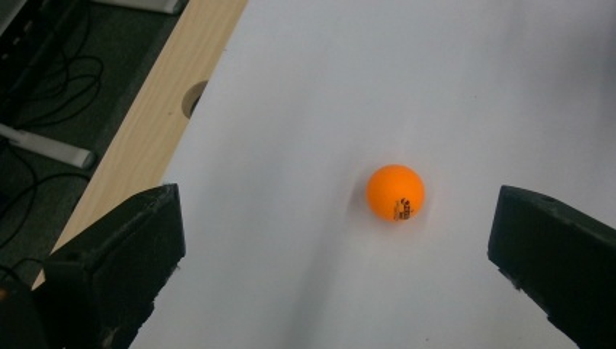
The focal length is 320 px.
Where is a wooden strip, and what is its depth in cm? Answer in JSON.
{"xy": [156, 122], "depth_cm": 33.9}
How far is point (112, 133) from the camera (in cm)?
121.1
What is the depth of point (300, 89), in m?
0.294
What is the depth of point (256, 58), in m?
0.315
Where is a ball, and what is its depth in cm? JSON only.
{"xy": [395, 194], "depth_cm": 20.8}
